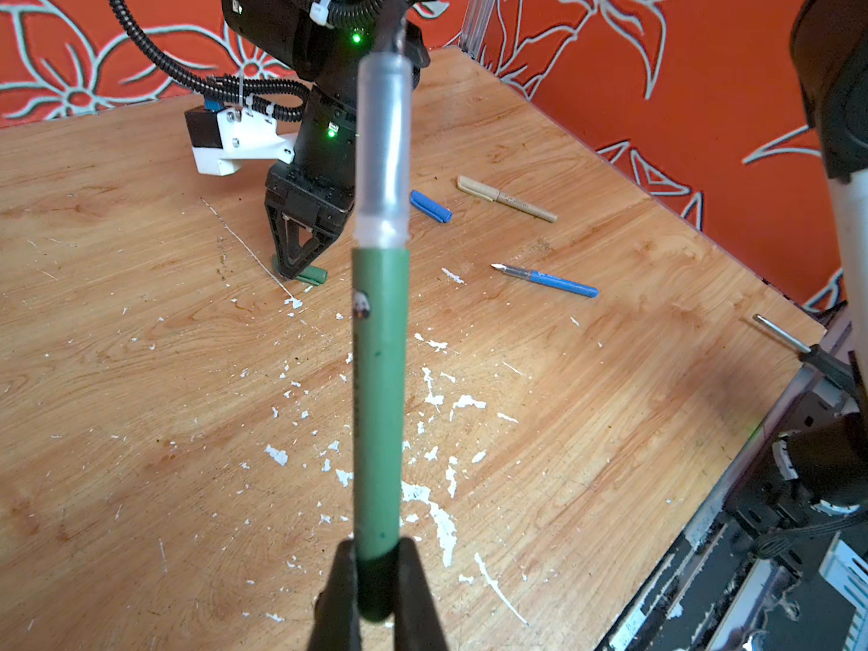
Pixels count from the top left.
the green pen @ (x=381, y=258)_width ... 1 cm
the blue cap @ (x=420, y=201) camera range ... 49 cm
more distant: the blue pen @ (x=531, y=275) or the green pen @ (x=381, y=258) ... the blue pen
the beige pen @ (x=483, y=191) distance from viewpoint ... 52 cm
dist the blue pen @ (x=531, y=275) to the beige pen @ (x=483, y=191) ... 14 cm
